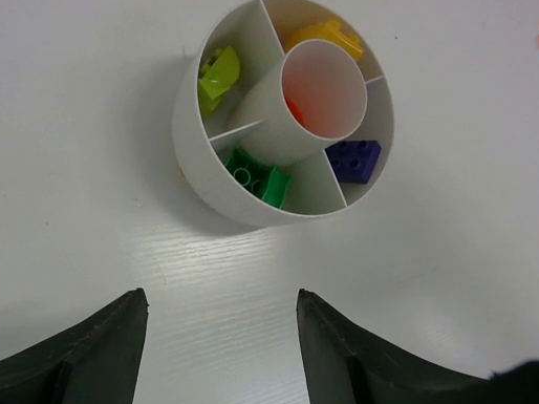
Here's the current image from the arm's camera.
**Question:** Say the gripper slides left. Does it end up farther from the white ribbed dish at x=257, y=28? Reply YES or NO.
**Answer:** YES.

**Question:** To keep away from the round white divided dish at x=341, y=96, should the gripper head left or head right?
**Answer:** Left.

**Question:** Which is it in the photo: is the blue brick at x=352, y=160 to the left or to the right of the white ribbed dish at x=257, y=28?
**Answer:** Right.

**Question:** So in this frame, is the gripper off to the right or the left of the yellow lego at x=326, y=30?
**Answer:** Left.

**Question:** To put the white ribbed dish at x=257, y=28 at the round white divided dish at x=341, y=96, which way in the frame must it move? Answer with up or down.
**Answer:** Down.

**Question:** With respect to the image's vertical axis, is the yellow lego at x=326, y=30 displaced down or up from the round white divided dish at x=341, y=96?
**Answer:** Up.

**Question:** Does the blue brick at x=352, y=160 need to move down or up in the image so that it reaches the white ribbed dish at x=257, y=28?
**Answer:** Up.

